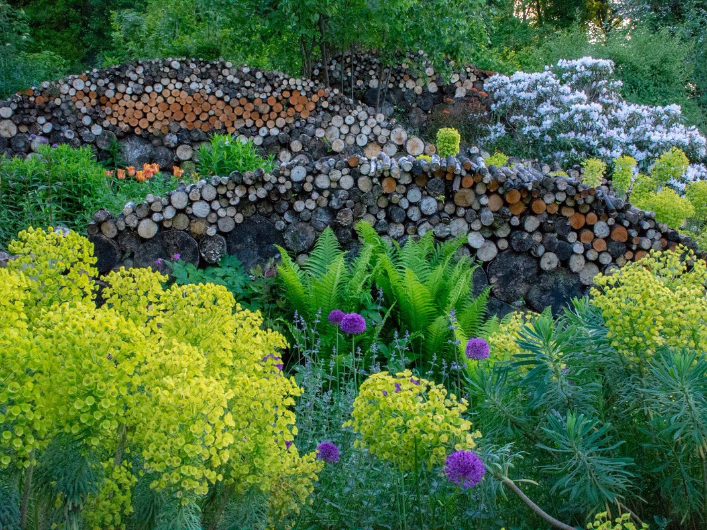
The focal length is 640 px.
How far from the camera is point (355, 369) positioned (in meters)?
3.06

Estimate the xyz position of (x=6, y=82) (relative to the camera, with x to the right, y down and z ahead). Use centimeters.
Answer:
(-462, -243, 856)

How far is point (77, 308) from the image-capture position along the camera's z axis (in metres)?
1.50

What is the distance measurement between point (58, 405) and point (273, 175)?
11.2 ft

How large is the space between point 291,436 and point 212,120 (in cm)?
709

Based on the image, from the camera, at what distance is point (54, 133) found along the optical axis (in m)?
7.79

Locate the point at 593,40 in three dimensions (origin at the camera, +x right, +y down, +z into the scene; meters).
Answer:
(5.42, -5.08, 14.44)

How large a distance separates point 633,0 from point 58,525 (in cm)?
1699

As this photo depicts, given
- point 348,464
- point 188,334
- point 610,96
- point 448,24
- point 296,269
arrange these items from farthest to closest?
point 610,96 → point 448,24 → point 296,269 → point 348,464 → point 188,334

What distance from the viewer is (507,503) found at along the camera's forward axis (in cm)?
197

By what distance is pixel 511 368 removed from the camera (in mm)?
2080

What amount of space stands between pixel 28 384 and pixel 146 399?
9.3 inches

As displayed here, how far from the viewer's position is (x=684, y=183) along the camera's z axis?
305 inches

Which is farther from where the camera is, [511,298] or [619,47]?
[619,47]

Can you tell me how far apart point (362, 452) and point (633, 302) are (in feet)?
3.28

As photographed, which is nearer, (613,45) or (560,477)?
(560,477)

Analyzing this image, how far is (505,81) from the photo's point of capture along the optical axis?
31.7 feet

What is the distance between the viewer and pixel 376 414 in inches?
66.6

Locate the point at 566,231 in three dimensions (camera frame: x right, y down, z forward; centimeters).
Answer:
(157, -25, 469)

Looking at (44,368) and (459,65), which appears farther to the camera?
(459,65)

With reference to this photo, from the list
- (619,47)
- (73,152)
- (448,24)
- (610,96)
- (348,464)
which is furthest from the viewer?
(619,47)

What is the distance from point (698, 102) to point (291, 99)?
9.78 metres

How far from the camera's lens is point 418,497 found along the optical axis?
1782mm
